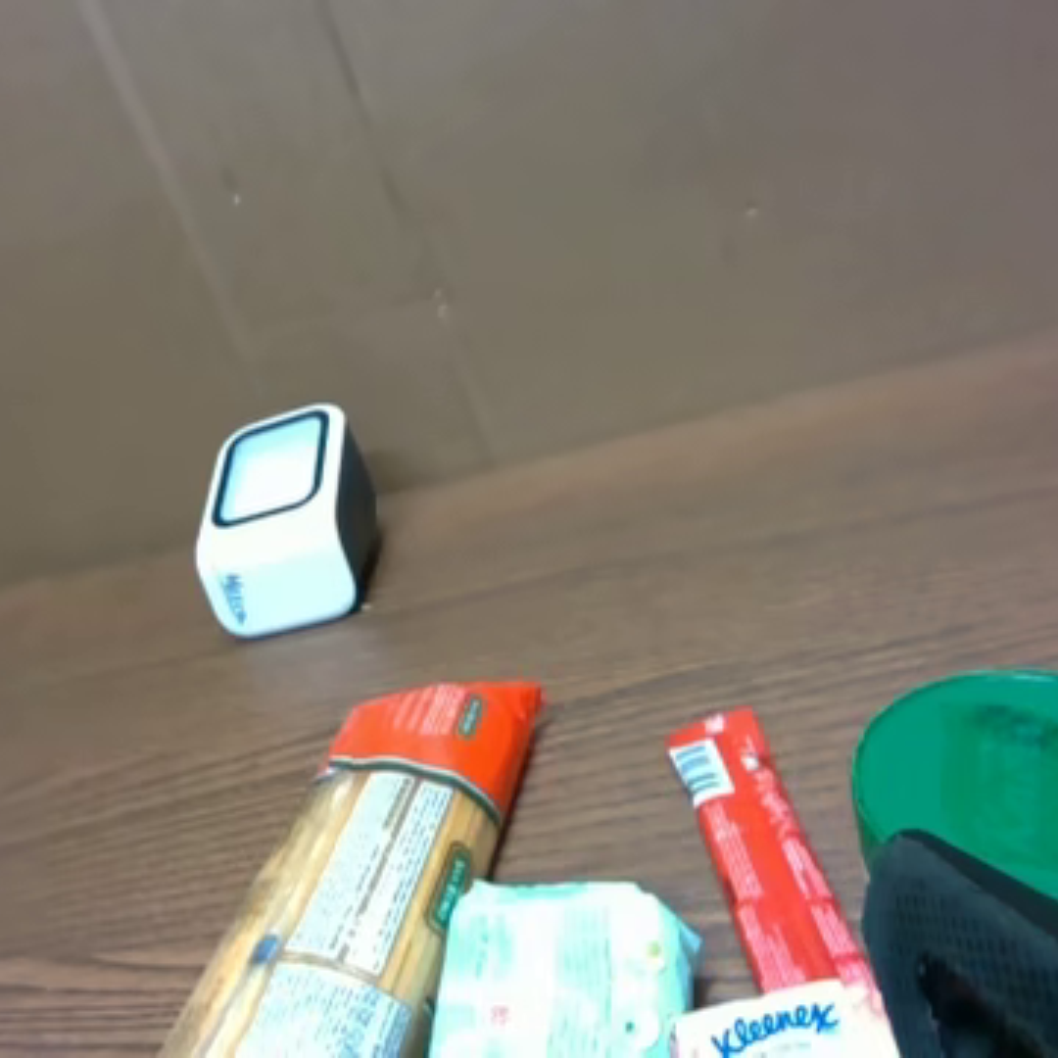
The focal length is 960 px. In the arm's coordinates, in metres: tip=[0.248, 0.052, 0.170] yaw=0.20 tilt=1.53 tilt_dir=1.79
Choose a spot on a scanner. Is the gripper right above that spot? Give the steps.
Scanner: pixel (283, 527)
Going straight down, the gripper lands: below the picture
Gap right in the picture ≈ -0.132 m
Gap up in the picture ≈ 0.404 m
Picture right, in the arm's axes = (cos(yaw), sin(yaw)) = (cos(0.20), sin(0.20)) = (0.980, 0.199)
Picture up, in the arm's axes = (-sin(yaw), cos(yaw)) = (-0.199, 0.980)
Move = gap right * picture right + gap up * picture up = -0.132 * (0.980, 0.199) + 0.404 * (-0.199, 0.980) = (-0.210, 0.370) m
Goal = tip + move = (0.248, 0.052) + (-0.210, 0.370) = (0.038, 0.422) m
Distance to move = sqrt((-0.210)^2 + 0.370^2) = 0.425 m
Lined up (within 0.02 m)? 0.425 >= 0.02, so no
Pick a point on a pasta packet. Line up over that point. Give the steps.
Pasta packet: pixel (377, 865)
Going straight down, the gripper lands: below the picture
Gap right in the picture ≈ -0.072 m
Gap up in the picture ≈ 0.158 m
Picture right, in the arm's axes = (cos(yaw), sin(yaw)) = (cos(0.20), sin(0.20)) = (0.980, 0.199)
Picture up, in the arm's axes = (-sin(yaw), cos(yaw)) = (-0.199, 0.980)
Move = gap right * picture right + gap up * picture up = -0.072 * (0.980, 0.199) + 0.158 * (-0.199, 0.980) = (-0.102, 0.141) m
Goal = tip + move = (0.248, 0.052) + (-0.102, 0.141) = (0.146, 0.193) m
Distance to move = sqrt((-0.102)^2 + 0.141^2) = 0.174 m
Already lined up (within 0.02 m)? 0.174 >= 0.02, so no
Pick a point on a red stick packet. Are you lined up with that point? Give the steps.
Red stick packet: pixel (762, 853)
Going straight down, the gripper lands: below the picture
Gap right in the picture ≈ 0.046 m
Gap up in the picture ≈ 0.147 m
Picture right, in the arm's axes = (cos(yaw), sin(yaw)) = (cos(0.20), sin(0.20)) = (0.980, 0.199)
Picture up, in the arm's axes = (-sin(yaw), cos(yaw)) = (-0.199, 0.980)
Move = gap right * picture right + gap up * picture up = 0.046 * (0.980, 0.199) + 0.147 * (-0.199, 0.980) = (0.016, 0.153) m
Goal = tip + move = (0.248, 0.052) + (0.016, 0.153) = (0.264, 0.205) m
Distance to move = sqrt(0.016^2 + 0.153^2) = 0.154 m
Lined up (within 0.02 m)? 0.154 >= 0.02, so no
